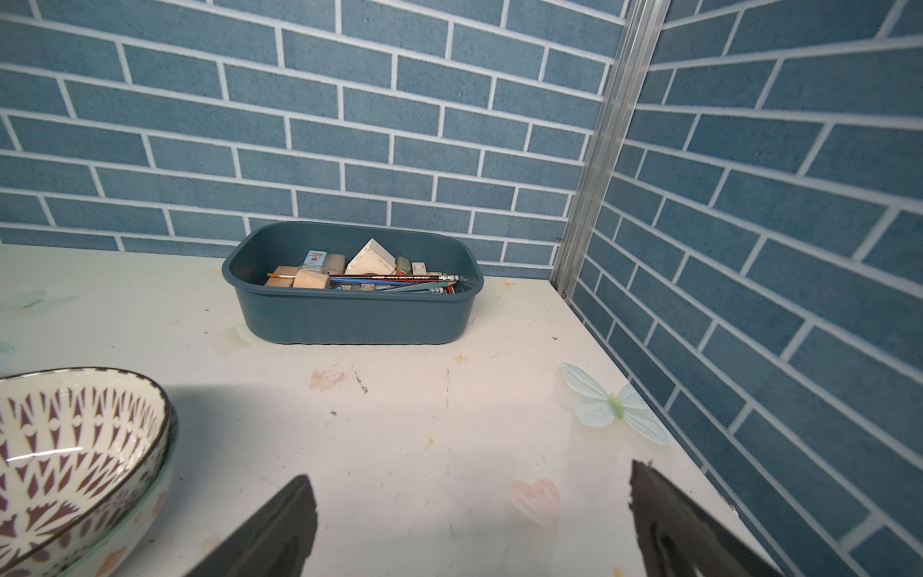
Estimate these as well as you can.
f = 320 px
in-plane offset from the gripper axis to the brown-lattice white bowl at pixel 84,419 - 22.0 centimeters to the left, then 5.3 centimeters down
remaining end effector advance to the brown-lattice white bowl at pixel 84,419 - 7.3 centimeters
